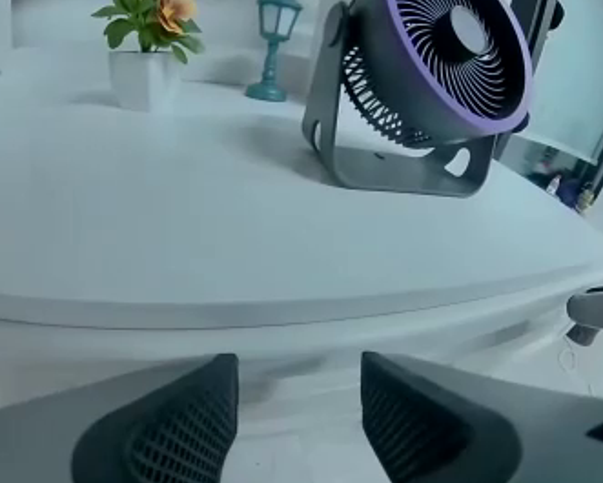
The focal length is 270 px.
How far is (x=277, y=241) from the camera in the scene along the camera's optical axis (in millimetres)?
132

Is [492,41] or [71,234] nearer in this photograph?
[71,234]

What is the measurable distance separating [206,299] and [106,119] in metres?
0.27

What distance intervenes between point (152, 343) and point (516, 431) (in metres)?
0.12

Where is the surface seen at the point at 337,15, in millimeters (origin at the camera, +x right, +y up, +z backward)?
(25, 148, -147)

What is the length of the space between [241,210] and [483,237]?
169 millimetres

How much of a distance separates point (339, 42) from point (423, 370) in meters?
0.19

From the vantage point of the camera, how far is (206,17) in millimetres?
481

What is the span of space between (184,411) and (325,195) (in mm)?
146

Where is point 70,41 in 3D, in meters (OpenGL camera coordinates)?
(-0.525, 0.444, -0.413)

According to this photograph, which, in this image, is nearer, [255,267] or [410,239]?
[255,267]

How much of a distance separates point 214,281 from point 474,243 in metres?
0.17

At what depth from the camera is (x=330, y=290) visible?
0.11 metres

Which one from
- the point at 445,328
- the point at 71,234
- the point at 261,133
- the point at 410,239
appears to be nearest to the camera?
the point at 71,234

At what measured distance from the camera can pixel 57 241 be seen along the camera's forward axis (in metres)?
0.10

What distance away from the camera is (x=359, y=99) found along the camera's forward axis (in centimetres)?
18.7

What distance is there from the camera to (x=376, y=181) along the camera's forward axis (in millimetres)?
210

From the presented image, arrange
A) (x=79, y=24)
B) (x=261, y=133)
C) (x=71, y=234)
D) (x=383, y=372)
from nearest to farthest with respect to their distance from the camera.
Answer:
(x=383, y=372) → (x=71, y=234) → (x=261, y=133) → (x=79, y=24)

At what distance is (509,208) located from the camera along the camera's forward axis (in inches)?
9.52

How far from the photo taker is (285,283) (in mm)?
112

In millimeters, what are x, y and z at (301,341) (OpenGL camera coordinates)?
(0, -43, -115)

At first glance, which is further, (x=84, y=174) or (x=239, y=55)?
(x=239, y=55)

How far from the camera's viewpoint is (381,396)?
86 mm
